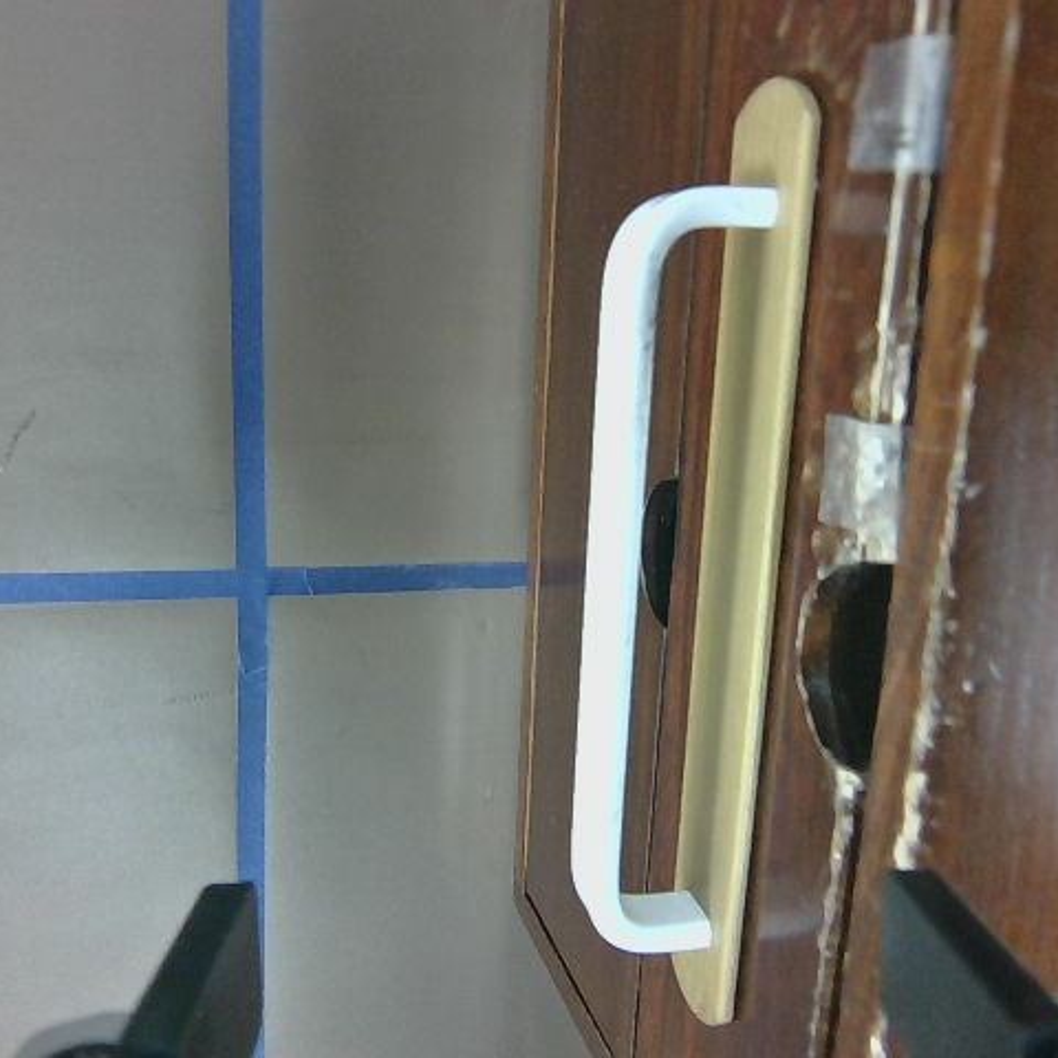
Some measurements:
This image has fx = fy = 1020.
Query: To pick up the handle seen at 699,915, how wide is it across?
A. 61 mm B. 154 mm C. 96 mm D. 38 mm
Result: D.
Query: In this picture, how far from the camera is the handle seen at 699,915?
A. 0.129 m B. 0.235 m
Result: B.
